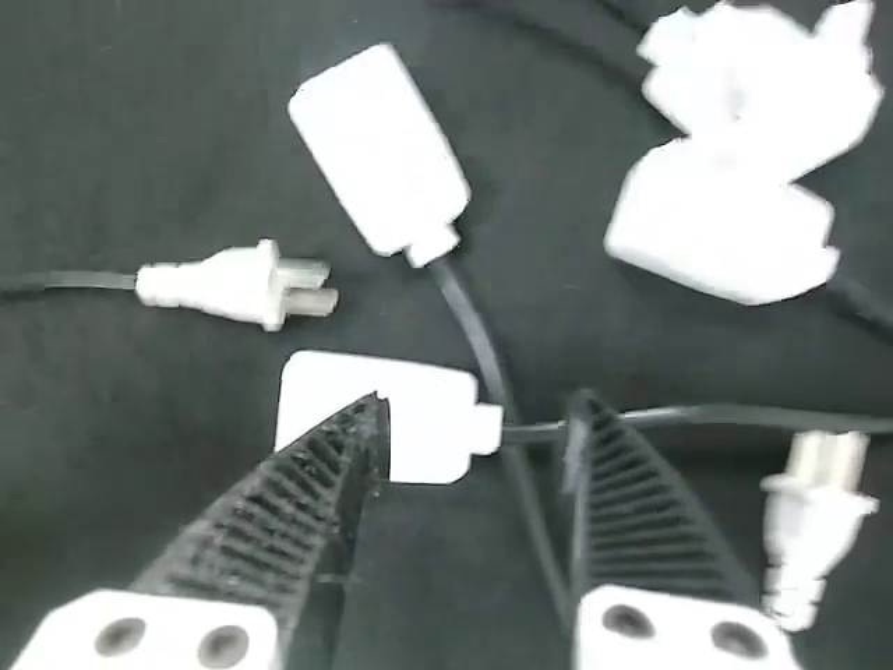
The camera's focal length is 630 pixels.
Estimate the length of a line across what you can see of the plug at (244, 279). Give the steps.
Real size ≈ 5.2 cm
Opposite edges: (166, 263), (337, 299)
Size in the image = √((337 − 166)² + (299 − 263)²) = 175 px
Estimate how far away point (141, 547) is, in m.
0.182
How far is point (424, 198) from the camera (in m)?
0.166
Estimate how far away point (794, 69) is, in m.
0.161
